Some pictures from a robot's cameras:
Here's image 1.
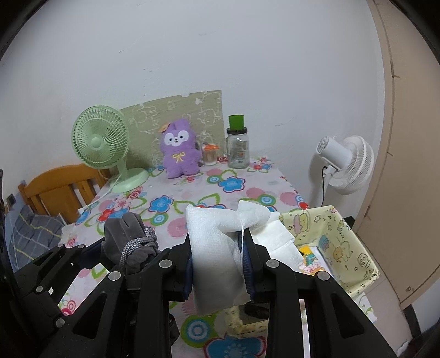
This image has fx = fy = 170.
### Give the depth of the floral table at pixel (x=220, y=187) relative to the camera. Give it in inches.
19.8 inches

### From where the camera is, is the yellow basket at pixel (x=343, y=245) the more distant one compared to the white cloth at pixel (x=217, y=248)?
Yes

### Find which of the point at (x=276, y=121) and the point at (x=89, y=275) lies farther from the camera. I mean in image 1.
The point at (x=276, y=121)

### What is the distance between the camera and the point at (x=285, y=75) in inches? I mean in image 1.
21.8 inches

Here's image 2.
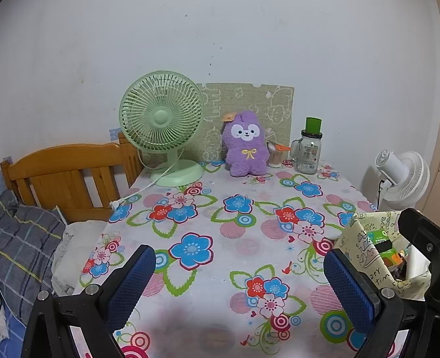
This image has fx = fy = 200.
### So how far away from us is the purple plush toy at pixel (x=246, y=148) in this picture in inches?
23.9 inches

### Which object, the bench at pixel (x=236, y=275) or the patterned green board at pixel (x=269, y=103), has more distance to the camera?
The patterned green board

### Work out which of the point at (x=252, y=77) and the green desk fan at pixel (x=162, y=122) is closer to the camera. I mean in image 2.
The green desk fan at pixel (x=162, y=122)

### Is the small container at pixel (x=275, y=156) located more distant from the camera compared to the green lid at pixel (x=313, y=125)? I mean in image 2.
Yes

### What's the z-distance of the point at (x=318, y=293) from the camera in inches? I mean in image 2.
9.9 inches

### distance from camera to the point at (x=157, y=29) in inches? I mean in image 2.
20.8 inches

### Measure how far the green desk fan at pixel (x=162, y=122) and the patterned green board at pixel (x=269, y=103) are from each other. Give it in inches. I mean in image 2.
15.7 inches

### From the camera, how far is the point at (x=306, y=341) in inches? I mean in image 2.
7.2 inches

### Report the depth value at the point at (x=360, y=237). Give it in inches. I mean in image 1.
38.6 inches

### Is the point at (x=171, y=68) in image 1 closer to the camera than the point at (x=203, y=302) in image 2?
No

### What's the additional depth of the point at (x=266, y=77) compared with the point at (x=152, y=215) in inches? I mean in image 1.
5.3 inches

